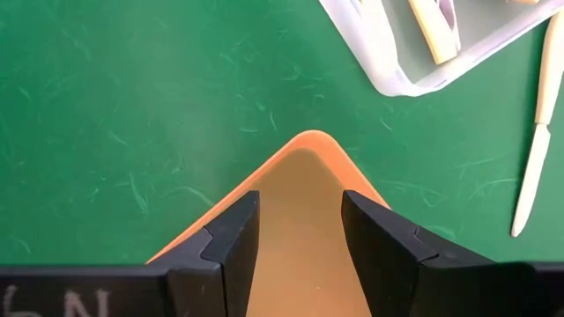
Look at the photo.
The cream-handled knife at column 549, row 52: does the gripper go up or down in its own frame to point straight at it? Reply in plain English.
In gripper coordinates, pointing straight at the cream-handled knife at column 549, row 52 requires the gripper to move up.
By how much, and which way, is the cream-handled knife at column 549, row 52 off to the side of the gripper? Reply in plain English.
The left/right displacement of the cream-handled knife at column 549, row 52 relative to the tool tip is 9.1 inches right.
